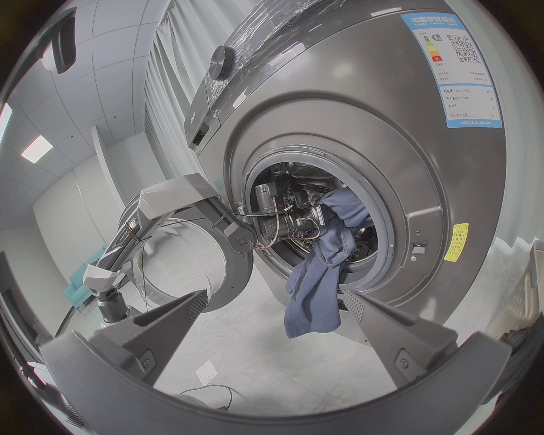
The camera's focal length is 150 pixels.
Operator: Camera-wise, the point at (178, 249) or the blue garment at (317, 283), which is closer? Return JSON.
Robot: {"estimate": "blue garment at (317, 283)"}
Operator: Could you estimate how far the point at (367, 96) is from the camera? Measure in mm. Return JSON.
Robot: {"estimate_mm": 97}
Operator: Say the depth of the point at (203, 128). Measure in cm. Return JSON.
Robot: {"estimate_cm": 29.2}
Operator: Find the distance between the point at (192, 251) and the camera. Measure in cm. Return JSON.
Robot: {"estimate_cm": 37.9}
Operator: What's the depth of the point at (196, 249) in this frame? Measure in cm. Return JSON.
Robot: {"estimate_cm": 38.1}
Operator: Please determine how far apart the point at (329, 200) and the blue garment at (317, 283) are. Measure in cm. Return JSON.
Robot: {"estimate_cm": 18.9}
